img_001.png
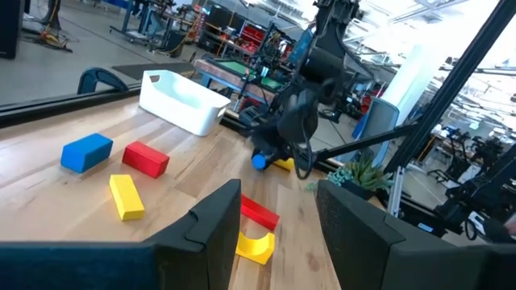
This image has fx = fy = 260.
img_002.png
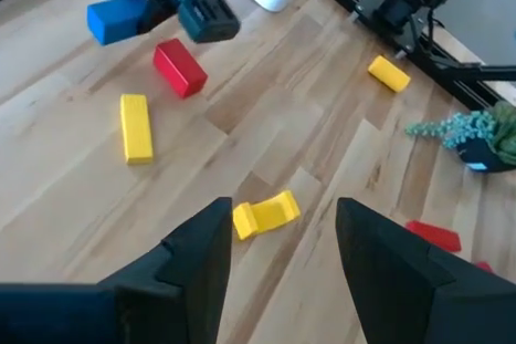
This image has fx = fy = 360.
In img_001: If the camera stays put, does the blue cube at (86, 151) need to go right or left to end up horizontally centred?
Right.

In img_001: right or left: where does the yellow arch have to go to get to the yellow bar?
Left.

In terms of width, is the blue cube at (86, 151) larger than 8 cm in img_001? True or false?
False.

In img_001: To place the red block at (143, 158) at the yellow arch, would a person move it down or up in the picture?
Down.

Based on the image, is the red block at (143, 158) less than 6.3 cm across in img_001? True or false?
True.

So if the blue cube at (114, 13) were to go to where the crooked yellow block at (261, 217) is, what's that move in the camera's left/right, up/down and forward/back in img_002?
Right 14.6 cm; down 20.4 cm; forward 1.3 cm.

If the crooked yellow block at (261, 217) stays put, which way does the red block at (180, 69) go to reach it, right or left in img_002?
Right.

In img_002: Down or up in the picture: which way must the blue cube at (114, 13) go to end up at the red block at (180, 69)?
Down.

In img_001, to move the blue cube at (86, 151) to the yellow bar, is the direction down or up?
Down.

